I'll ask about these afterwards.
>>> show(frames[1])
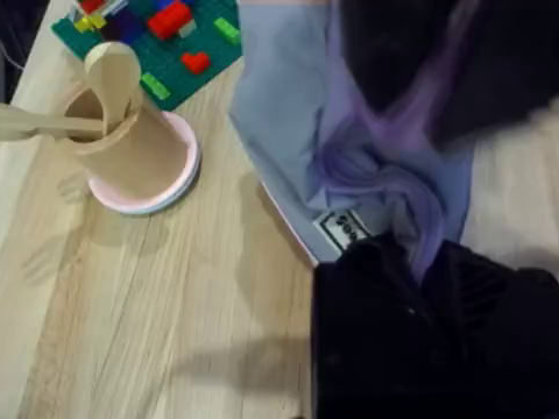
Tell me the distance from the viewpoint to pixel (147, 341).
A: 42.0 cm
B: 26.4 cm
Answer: B
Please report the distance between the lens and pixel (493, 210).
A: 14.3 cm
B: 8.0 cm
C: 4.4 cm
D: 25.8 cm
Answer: D
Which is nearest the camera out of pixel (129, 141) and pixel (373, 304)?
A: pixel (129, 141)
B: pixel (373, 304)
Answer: B
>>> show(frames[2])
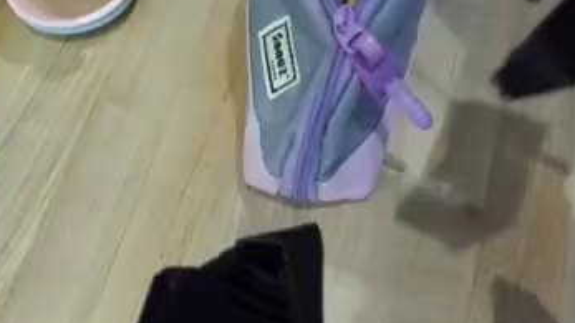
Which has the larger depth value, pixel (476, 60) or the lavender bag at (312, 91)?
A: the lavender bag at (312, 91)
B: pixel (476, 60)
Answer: B
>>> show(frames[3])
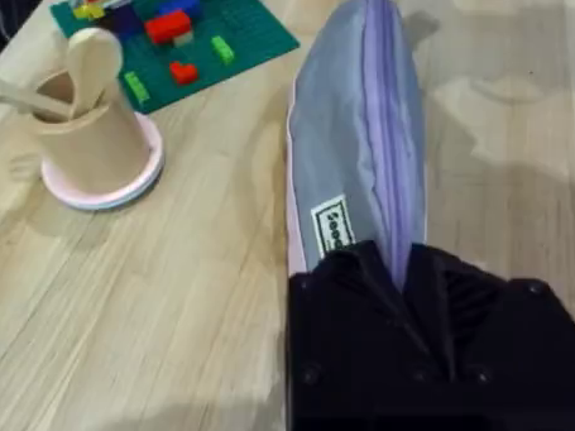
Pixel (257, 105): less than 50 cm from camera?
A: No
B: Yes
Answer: B
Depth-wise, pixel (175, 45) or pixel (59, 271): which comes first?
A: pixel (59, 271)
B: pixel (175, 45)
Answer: A
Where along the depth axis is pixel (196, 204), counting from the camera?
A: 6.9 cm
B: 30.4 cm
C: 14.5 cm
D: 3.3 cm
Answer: B
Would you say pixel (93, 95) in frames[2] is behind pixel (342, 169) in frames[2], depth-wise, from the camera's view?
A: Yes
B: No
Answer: A
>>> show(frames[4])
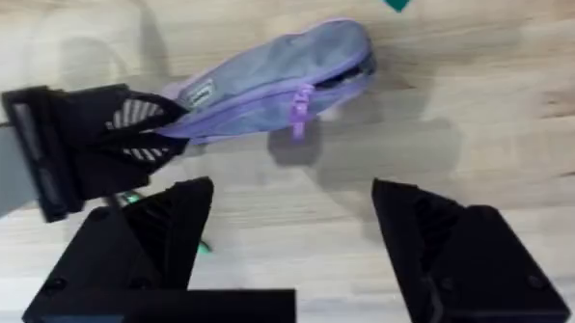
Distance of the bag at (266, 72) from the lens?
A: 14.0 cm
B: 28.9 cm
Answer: B
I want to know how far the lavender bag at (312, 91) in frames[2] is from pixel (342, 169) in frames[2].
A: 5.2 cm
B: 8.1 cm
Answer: A
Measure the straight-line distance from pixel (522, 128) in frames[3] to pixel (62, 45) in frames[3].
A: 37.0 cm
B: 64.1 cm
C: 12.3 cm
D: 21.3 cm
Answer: A
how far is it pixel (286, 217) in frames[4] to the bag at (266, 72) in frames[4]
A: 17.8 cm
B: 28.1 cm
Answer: A
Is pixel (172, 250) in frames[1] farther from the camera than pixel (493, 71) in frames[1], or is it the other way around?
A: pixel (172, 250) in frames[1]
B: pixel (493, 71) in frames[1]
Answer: A
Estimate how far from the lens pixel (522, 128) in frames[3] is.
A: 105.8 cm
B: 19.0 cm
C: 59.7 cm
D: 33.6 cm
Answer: D
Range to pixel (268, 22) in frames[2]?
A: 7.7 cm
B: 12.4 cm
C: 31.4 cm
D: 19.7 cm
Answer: C
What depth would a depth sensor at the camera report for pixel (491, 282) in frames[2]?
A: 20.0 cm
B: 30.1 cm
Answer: B
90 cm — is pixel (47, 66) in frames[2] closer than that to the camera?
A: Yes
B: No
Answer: A
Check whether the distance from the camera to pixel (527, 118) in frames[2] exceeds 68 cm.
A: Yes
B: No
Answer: B
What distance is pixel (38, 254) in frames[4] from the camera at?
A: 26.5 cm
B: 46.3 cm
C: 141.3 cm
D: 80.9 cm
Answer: B
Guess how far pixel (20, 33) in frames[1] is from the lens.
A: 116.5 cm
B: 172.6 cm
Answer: B
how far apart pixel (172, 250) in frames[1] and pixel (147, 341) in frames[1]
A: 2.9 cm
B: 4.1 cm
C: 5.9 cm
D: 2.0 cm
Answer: C
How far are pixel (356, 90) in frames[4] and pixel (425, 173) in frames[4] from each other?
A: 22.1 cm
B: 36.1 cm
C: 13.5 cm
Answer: C
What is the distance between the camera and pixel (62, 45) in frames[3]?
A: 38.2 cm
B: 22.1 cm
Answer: A
